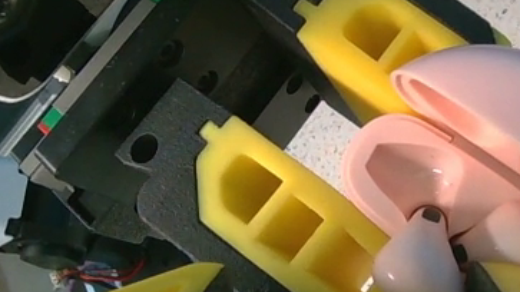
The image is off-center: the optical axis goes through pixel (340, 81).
State the position of the pale pink earbud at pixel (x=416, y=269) relative to the fingertips of the gripper as x, y, z values in metres, with the camera axes being x right, y down, z forward.
Answer: [0.010, -0.006, -0.009]
